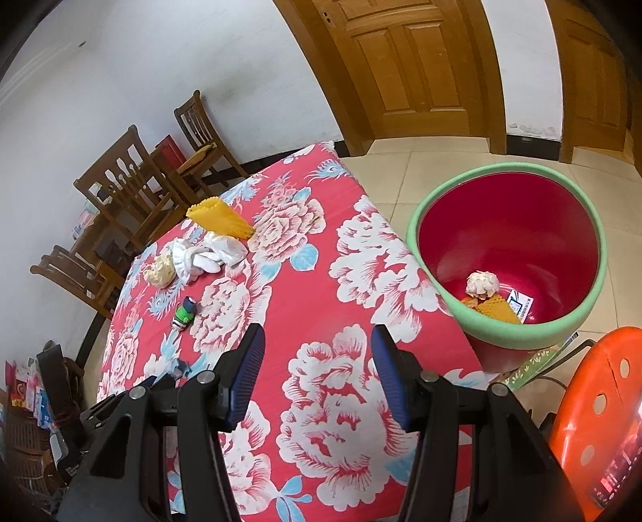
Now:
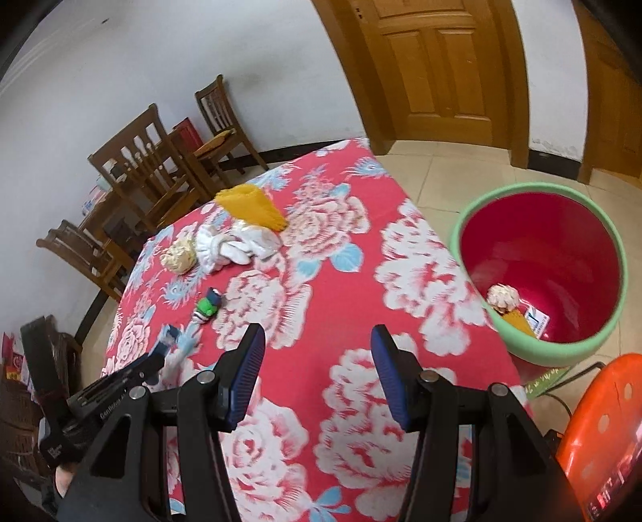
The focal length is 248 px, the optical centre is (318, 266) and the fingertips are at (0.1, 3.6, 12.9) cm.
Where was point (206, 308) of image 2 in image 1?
[182, 316]
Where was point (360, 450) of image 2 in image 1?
[317, 439]
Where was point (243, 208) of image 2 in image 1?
[210, 221]
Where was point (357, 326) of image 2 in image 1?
[313, 321]
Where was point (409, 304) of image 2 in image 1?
[360, 296]
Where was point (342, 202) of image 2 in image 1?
[303, 205]
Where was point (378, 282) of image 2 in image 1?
[331, 278]
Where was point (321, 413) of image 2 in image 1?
[281, 405]
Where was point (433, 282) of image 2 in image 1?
[385, 272]
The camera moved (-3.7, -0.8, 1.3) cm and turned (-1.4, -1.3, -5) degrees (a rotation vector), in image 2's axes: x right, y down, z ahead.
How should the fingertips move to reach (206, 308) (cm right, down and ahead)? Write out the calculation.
Same point in image 1: (182, 316)
Lens distortion: too large to triangulate
Depth ≈ 25.9 cm
Right of the camera ≈ -12.9 cm
Down from the camera ≈ 4.8 cm
From the fingertips = (right, down, depth) − fingertips = (-12.9, 4.8, 25.9) − (0.1, 3.6, 12.9) = (-13.0, 1.2, 13.0) cm
Would closing now pinch that exact spot? no
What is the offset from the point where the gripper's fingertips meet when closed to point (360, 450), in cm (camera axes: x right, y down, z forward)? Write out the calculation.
Same point in image 1: (317, 439)
Lens distortion: too large to triangulate
Depth ≈ 13.4 cm
Right of the camera ≈ 2.9 cm
Down from the camera ≈ 12.7 cm
From the fingertips = (right, down, depth) − fingertips = (2.9, 12.7, 13.4) − (0.1, 3.6, 12.9) = (2.8, 9.1, 0.5) cm
Would closing now pinch that exact spot? no
